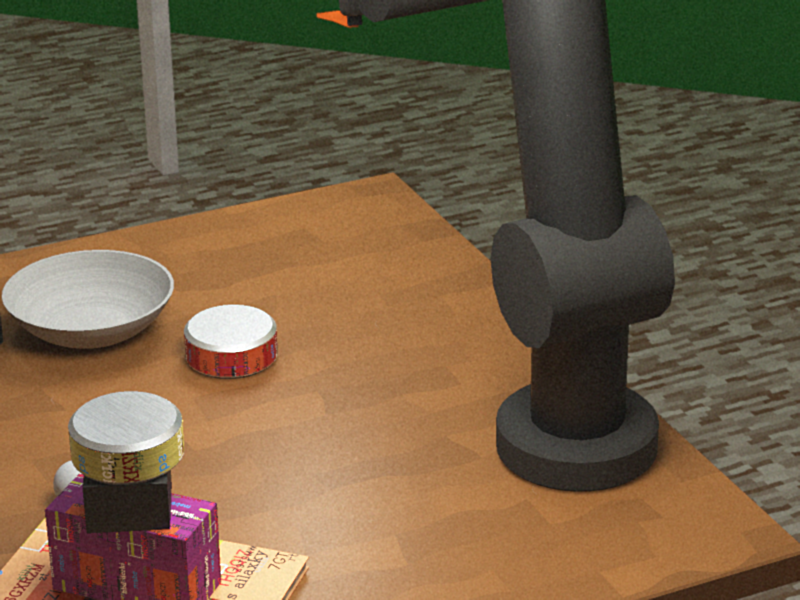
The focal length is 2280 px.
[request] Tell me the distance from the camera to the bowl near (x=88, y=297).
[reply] Seen from the camera, the bowl near (x=88, y=297) lies at a depth of 7.2 feet.
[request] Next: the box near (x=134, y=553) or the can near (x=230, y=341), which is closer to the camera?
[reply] In the depth comparison of the box near (x=134, y=553) and the can near (x=230, y=341), the closer one is the box.
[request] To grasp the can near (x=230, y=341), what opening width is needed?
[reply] The can near (x=230, y=341) is approximately 0.3 feet in width.
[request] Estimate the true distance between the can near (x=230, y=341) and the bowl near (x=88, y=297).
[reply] The Euclidean distance from the can near (x=230, y=341) to the bowl near (x=88, y=297) measures 0.7 feet.
